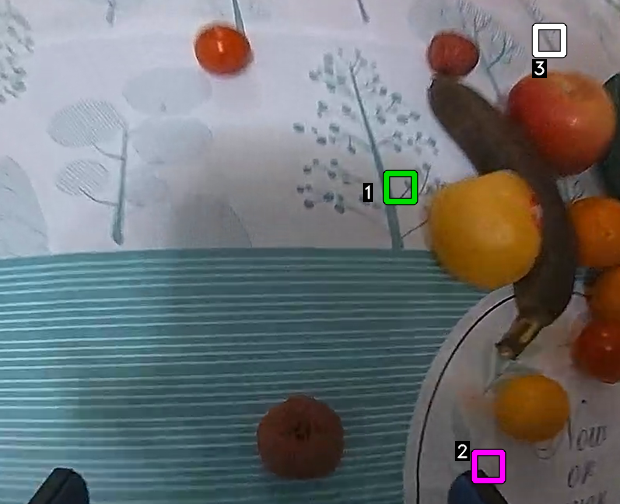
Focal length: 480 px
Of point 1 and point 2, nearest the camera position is point 2.
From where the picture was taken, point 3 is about 0.344 m away.
